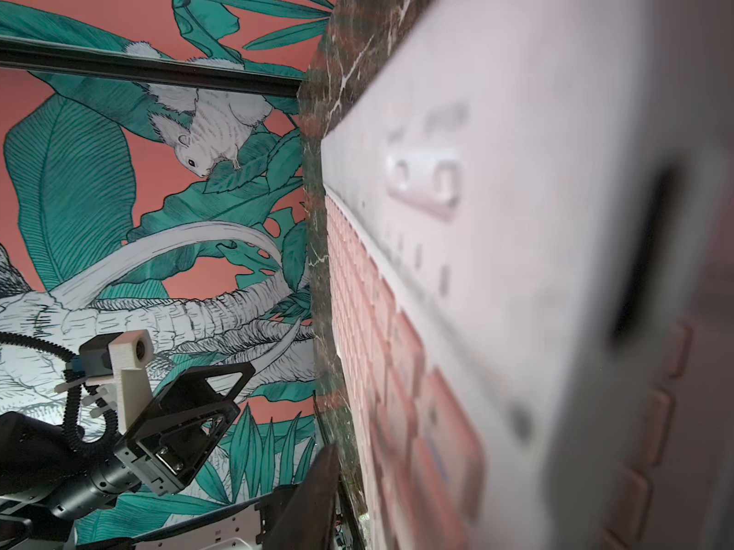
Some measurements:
Which is at a greater distance from the camera, the spot at pixel (192, 145) or the spot at pixel (117, 378)? spot at pixel (192, 145)
The spot at pixel (184, 259) is how far from the camera? Measure in centimetres. A rough figure will do. 70
At what distance from the camera does the spot at pixel (174, 405) appear? Measure in centimetres. A rough figure will do. 34
I'm trying to tell which is farther from the camera, the spot at pixel (139, 32) or the spot at pixel (101, 244). spot at pixel (101, 244)
Based on this photo, what's the distance between the spot at pixel (174, 405) and the spot at pixel (101, 244)? Measure in centimetres. A rough figure will do. 49
